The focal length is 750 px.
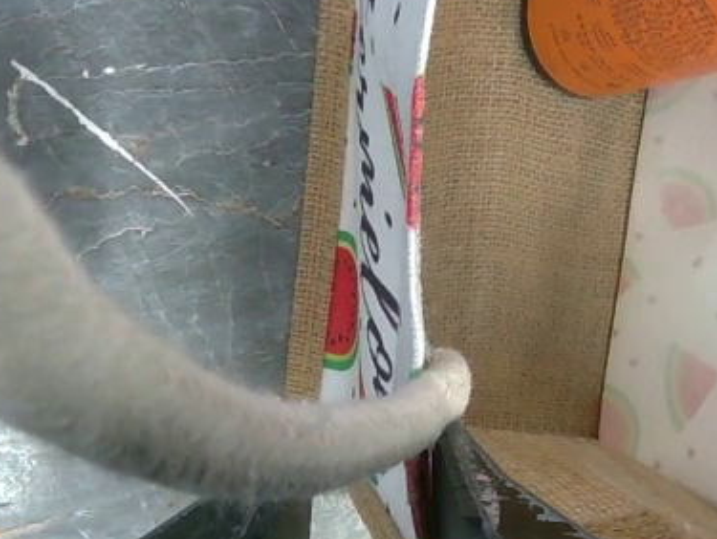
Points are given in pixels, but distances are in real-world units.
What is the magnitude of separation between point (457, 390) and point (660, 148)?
19.3 cm

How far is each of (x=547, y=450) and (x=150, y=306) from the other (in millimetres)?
145

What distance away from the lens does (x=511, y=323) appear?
282 millimetres

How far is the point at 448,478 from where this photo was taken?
0.109 m

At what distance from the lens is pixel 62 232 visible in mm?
243

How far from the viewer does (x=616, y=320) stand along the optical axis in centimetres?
29.1

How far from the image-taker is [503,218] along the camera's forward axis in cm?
27.8

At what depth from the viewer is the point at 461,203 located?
273 millimetres

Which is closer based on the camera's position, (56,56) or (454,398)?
(454,398)

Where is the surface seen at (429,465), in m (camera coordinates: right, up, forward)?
(0.012, -0.032, 0.120)

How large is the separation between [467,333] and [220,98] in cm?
12.0

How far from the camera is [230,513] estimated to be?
0.306 feet

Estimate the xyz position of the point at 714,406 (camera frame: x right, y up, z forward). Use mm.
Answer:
(116, -45, 236)

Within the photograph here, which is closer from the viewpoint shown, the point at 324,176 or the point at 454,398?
the point at 454,398

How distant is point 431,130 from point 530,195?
0.149 feet

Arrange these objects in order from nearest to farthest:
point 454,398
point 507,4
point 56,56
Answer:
1. point 454,398
2. point 56,56
3. point 507,4

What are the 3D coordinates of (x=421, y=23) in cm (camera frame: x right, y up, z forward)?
(1.0, 3.7, 11.7)

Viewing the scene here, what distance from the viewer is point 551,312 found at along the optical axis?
286 mm

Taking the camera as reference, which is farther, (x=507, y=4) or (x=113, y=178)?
(x=507, y=4)

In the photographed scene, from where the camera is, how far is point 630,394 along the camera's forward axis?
0.279 meters

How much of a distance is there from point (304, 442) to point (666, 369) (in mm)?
203

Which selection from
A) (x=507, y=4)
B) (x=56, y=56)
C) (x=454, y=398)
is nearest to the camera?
(x=454, y=398)

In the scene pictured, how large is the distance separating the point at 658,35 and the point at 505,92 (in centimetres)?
7.0
